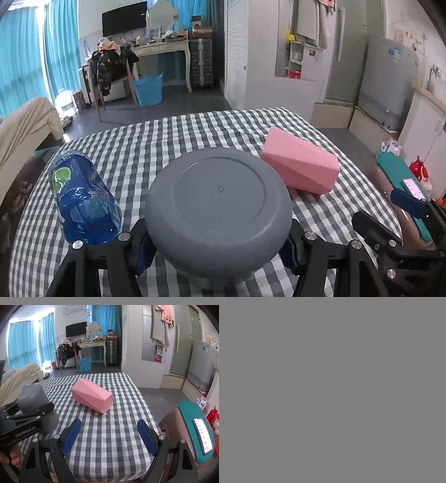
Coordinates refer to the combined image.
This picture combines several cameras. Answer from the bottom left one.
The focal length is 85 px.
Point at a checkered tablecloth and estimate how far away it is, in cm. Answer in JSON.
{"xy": [107, 449], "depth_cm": 13.2}
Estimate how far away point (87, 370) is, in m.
1.949
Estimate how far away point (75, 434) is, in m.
0.090
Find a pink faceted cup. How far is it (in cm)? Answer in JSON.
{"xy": [93, 395], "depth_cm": 18.2}
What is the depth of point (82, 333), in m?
1.968
